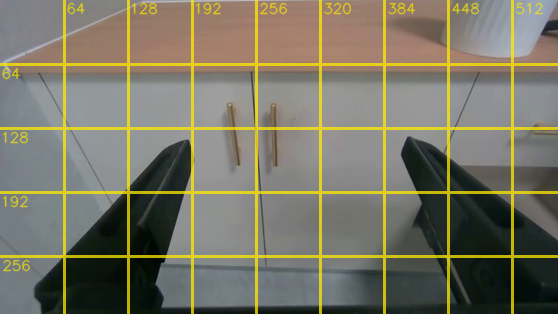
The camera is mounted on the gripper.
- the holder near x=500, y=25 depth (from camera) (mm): 425
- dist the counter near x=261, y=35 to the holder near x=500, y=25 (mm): 412
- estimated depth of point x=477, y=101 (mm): 498
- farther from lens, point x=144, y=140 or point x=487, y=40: point x=144, y=140
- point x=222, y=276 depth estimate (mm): 934
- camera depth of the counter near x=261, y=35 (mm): 586
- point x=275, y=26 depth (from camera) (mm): 650
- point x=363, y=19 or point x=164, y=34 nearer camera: point x=164, y=34
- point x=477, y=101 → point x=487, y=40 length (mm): 104
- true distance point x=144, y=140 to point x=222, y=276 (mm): 570
